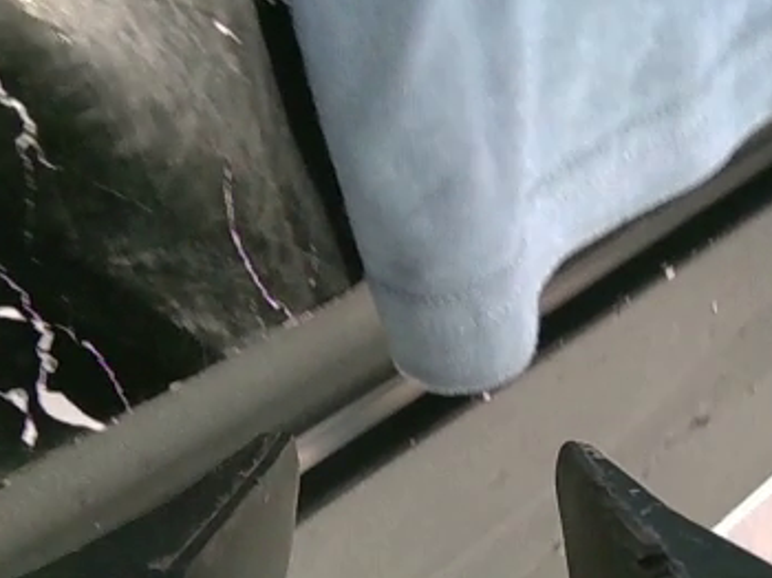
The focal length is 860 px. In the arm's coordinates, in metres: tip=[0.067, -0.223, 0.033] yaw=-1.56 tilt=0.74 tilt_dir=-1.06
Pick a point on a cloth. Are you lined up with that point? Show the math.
Cloth: pixel (554, 12)
Where the gripper would land if lowered straight down: (339, 394)
Gap right in the image ≈ 0.041 m
Gap up in the image ≈ 0.069 m
Image right, in the arm's axes = (cos(yaw), sin(yaw)) = (cos(-1.56), sin(-1.56)) = (0.011, -1.000)
Image up, in the arm's axes = (-sin(yaw), cos(yaw)) = (1.000, 0.011)
Move = gap right * image right + gap up * image up = 0.041 * (0.011, -1.000) + 0.069 * (1.000, 0.011) = (0.069, -0.040) m
Target = tip + move = (0.067, -0.223) + (0.069, -0.040) = (0.136, -0.263) m
Length of the move = sqrt(0.069^2 + (-0.040)^2) = 0.080 m
Lined up (within 0.02 m)? 0.080 >= 0.02, so no
